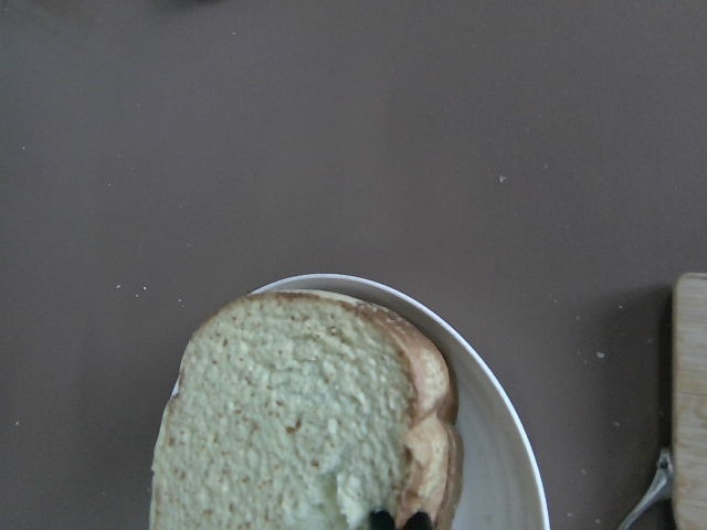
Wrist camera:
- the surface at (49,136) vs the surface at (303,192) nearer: the surface at (303,192)
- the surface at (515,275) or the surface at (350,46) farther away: the surface at (350,46)
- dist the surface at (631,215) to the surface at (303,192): 16.5 centimeters
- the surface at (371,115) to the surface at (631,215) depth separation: 6.8 centimeters
